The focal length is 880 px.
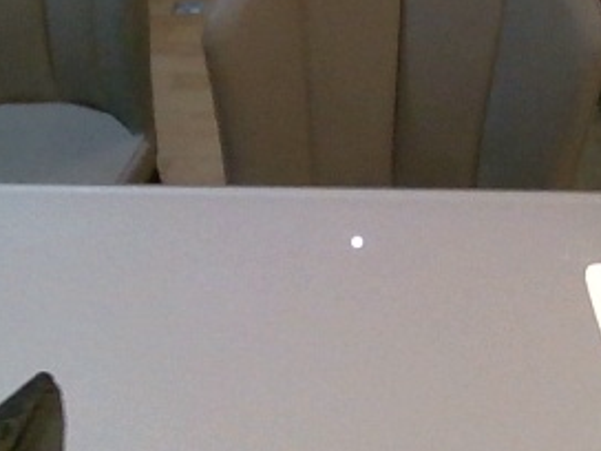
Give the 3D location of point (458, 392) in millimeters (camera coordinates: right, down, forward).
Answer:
(106, 112, 592)

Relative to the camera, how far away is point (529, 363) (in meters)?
0.62

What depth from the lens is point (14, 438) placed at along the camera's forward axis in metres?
0.09

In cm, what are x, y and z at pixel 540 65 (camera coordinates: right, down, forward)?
(26.8, -17.9, 97.7)

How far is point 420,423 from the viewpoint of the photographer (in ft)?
1.87

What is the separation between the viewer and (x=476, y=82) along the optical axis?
1.02 metres

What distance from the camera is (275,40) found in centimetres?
98.9

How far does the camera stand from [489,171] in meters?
1.06

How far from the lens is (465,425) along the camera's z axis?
0.57 meters

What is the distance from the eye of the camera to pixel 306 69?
1.02 meters

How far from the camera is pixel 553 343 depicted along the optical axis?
0.63 m
